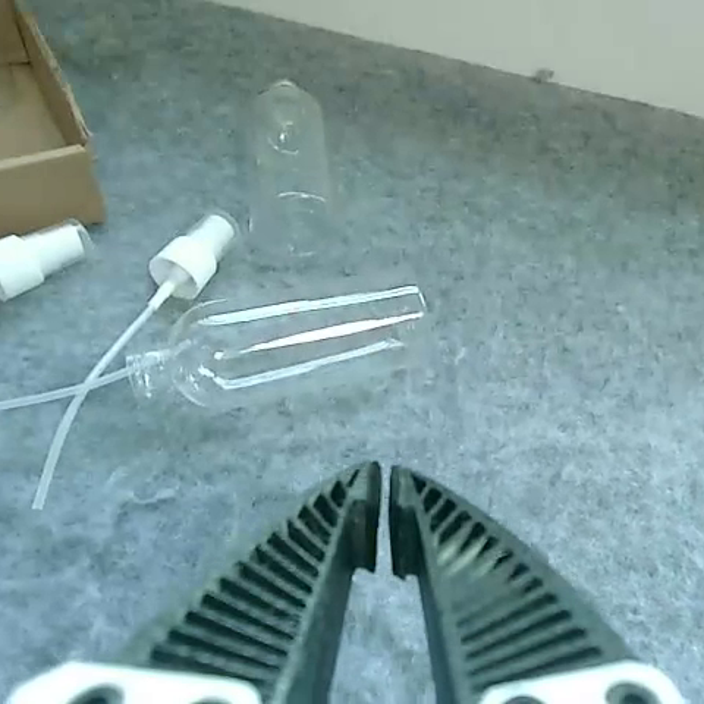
[request] Sweeping your eyes across from the left edge, would the cardboard box located at (18, 165) be seen before or after the midpoint?
[reply] Before
[request] From which side should air be blown at the cardboard box located at (18, 165) to move it toward the photo's middle, left or right?
[reply] Left
